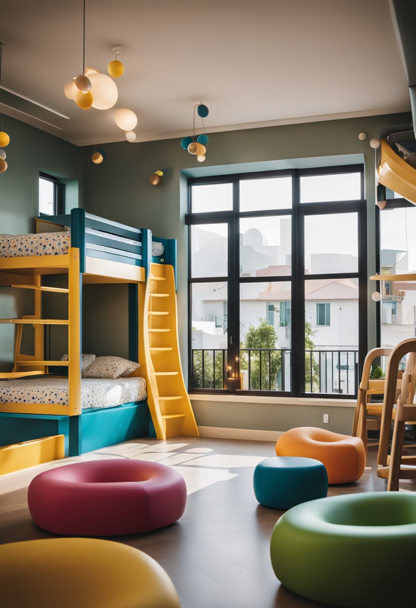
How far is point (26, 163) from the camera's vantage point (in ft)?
20.8

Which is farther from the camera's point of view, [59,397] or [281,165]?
[281,165]

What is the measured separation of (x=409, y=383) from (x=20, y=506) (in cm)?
285

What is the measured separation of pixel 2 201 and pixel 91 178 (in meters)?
1.55

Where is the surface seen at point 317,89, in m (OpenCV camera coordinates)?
(1.07, -2.10, 5.55)

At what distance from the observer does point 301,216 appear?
21.6ft

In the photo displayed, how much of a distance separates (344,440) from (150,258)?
3.07 m

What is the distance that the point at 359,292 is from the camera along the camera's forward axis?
6.29 meters

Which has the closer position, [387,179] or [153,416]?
[387,179]

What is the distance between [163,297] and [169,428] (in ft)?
5.08

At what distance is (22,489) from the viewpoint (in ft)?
13.9

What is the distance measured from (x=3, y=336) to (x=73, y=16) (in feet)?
10.7

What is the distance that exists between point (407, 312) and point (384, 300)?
27 cm

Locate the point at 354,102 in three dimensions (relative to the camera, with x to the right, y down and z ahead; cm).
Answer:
(152, -209, 587)

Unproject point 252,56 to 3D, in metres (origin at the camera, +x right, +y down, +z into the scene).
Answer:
(0.38, -2.12, 4.86)

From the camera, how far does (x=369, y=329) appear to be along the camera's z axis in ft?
19.9

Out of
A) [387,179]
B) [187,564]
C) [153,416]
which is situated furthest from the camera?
[153,416]

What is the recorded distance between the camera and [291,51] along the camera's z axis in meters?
4.75

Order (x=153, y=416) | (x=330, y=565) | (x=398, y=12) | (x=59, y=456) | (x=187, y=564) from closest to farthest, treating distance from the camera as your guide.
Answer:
(x=398, y=12) < (x=330, y=565) < (x=187, y=564) < (x=59, y=456) < (x=153, y=416)

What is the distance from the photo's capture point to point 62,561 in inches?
79.6

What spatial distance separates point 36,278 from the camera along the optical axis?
6285 mm

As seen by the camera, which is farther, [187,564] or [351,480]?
[351,480]

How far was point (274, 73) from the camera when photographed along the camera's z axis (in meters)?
5.18
